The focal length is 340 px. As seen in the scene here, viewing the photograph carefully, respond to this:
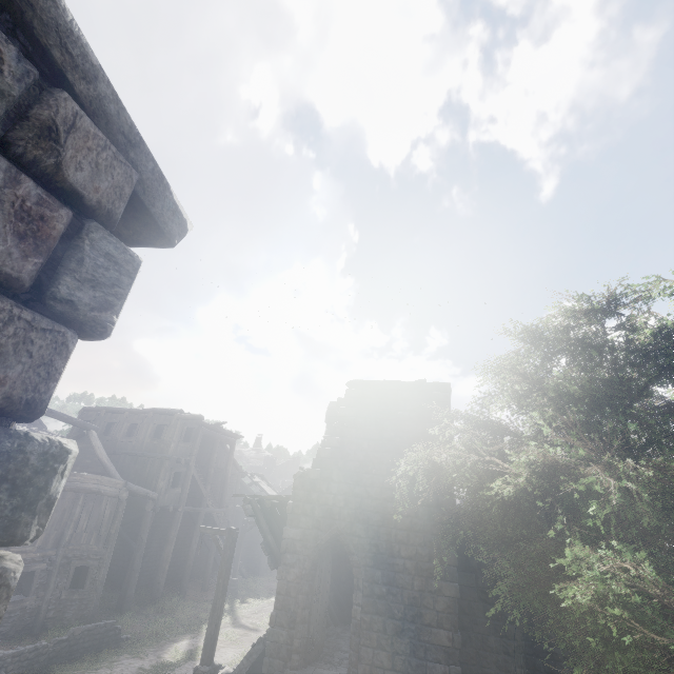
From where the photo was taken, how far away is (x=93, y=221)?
1493 millimetres

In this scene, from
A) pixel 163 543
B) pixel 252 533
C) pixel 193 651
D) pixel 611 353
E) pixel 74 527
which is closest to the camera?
pixel 611 353

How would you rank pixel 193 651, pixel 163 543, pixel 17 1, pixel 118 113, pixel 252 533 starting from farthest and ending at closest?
pixel 252 533
pixel 163 543
pixel 193 651
pixel 118 113
pixel 17 1

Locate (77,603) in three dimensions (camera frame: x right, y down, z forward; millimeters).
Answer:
(-11741, 12075, 15242)

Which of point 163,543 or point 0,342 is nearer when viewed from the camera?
point 0,342

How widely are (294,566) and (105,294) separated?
522 inches

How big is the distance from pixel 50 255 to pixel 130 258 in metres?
0.34

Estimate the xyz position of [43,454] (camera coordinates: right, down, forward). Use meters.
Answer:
(-1.10, 0.44, 1.26)

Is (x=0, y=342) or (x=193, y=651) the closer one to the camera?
(x=0, y=342)

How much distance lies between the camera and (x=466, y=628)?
11086 millimetres

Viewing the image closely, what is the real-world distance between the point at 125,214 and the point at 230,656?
1820 centimetres

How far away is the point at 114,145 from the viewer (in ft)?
5.28

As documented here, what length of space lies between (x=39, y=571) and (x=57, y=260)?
64.4 feet

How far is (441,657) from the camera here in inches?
396

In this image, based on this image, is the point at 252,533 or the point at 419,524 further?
the point at 252,533

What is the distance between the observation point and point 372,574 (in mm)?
11320

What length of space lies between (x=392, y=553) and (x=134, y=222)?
1283 cm

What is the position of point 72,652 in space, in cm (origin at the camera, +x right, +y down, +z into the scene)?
(-948, 1129, 1206)

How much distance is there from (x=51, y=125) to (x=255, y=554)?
36.8 meters

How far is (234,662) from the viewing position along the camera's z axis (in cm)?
1329

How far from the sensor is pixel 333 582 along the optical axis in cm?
1573

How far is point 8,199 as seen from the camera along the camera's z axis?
1193 millimetres

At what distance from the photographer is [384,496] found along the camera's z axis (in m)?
12.3
